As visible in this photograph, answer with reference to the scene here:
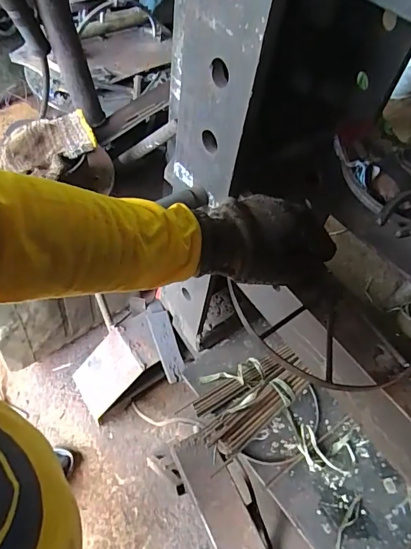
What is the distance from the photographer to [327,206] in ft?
2.66

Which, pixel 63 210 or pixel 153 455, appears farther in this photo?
pixel 153 455

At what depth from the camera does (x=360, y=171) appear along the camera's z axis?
56.8cm

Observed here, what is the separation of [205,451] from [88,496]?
0.43 m

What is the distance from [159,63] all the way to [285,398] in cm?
84.9

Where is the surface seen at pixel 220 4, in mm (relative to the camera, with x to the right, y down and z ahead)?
(15, -265, 389)

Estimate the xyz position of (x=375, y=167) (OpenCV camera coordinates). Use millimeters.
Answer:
(236, -150, 574)

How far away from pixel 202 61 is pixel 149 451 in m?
1.11

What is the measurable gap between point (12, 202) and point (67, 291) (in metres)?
0.10

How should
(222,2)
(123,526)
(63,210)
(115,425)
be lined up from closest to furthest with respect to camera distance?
(63,210) → (222,2) → (123,526) → (115,425)

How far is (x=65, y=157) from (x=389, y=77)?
49.0 cm

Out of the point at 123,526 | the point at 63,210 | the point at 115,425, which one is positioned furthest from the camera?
the point at 115,425

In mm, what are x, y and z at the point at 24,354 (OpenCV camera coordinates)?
(-528, 229, 1219)

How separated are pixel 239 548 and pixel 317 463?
231 millimetres

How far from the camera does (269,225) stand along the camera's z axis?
43.2 cm

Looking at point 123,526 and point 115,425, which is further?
point 115,425

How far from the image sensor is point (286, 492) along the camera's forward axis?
0.90 m

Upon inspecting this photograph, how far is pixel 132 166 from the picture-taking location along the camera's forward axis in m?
0.89

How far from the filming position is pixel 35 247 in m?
0.31

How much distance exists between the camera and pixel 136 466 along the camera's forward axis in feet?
4.08

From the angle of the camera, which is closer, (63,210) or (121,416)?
(63,210)

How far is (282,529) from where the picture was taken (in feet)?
3.94

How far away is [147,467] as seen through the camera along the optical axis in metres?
1.24
